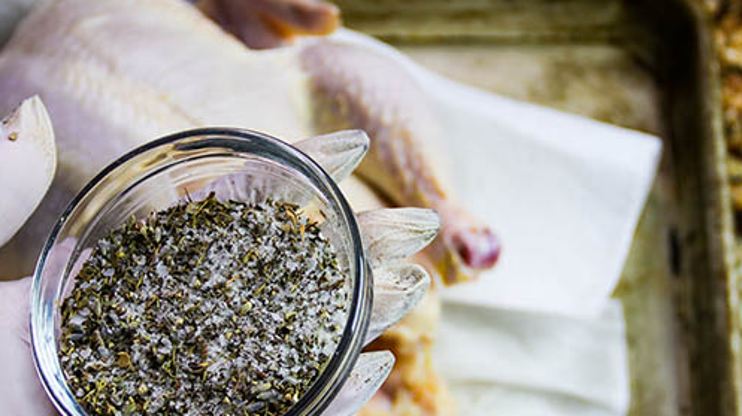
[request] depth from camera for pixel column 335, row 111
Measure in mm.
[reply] 634 millimetres.
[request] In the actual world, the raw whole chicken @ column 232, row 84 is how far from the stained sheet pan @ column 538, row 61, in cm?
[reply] 18.9 centimetres.
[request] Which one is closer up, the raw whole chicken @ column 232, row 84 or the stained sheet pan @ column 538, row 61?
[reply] The raw whole chicken.
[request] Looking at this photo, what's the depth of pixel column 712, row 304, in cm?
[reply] 67.0 centimetres.
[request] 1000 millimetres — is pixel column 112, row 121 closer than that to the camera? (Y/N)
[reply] Y.
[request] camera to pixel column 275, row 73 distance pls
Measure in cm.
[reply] 63.4 centimetres.
